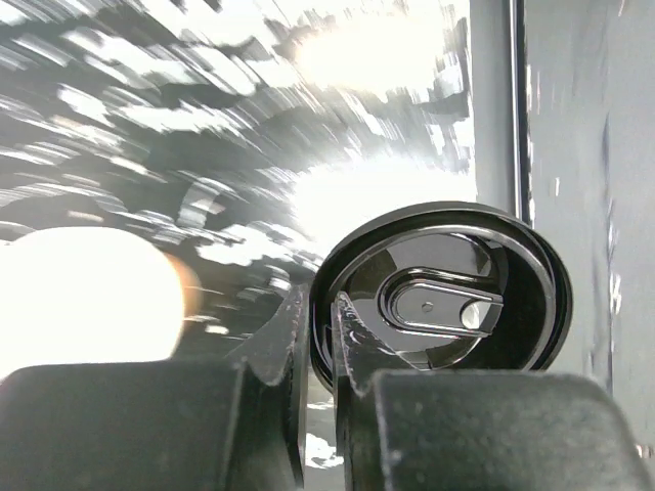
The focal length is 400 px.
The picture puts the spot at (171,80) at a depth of 30 cm.
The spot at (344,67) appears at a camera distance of 31 cm.
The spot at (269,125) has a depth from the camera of 31 cm.
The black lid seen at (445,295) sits 14 cm from the camera.
